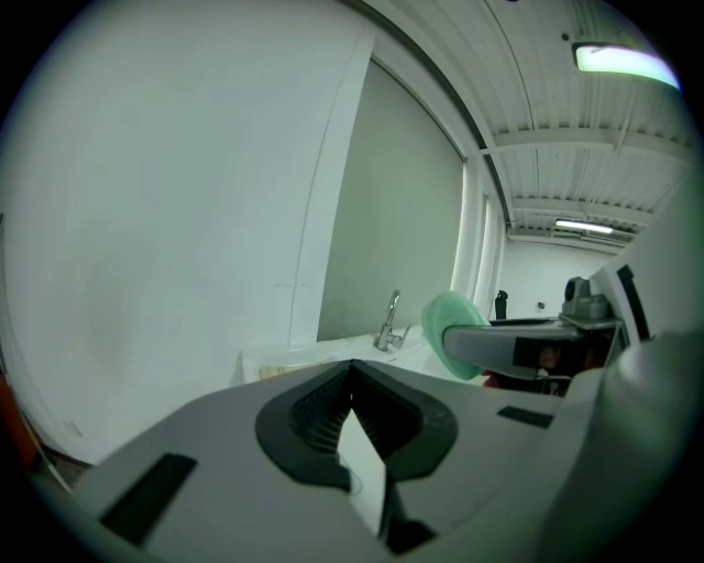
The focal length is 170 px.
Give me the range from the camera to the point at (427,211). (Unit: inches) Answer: Looks like 43.0 inches.
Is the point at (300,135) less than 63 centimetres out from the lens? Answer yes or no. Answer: yes
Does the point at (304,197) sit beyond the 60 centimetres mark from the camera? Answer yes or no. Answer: no
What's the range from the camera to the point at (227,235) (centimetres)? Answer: The camera is 33.0 centimetres from the point at (227,235).
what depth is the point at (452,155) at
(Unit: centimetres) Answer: About 126.3 centimetres.
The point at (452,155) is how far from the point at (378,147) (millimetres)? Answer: I'd say 1128 millimetres.
